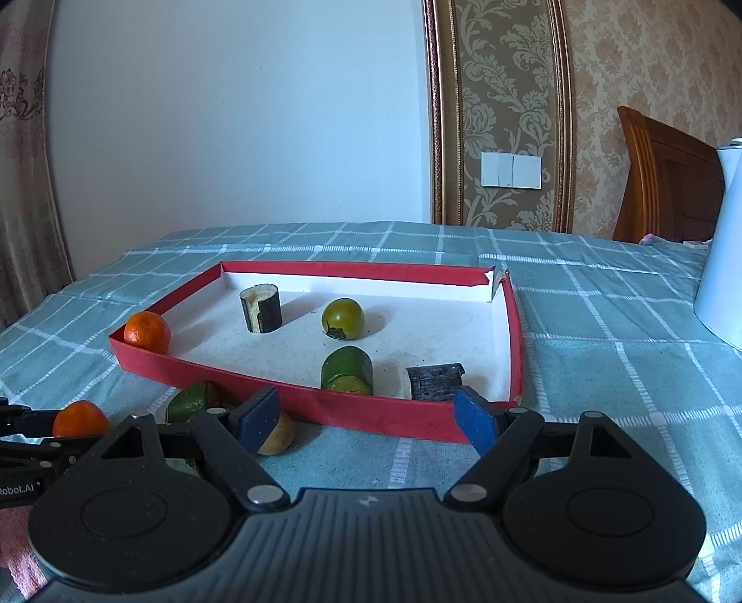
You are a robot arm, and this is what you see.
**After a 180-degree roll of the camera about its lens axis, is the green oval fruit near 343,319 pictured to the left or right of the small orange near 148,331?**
left

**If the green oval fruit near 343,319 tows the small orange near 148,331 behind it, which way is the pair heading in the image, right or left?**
right

